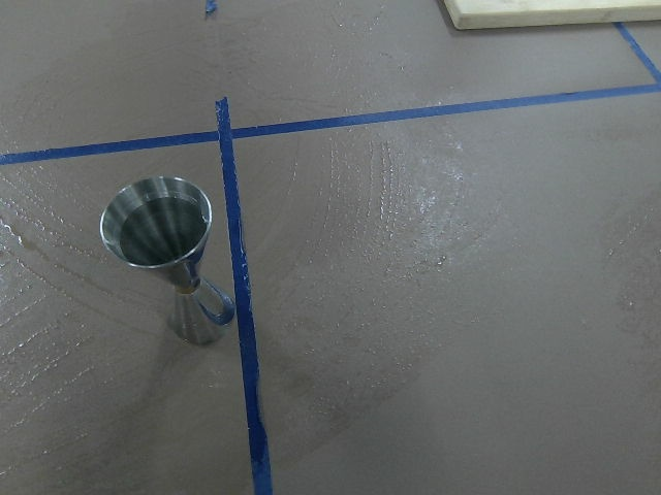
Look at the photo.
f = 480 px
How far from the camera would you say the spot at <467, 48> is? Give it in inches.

17.8 inches

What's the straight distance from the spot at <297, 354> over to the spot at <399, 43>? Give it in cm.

31.1 centimetres

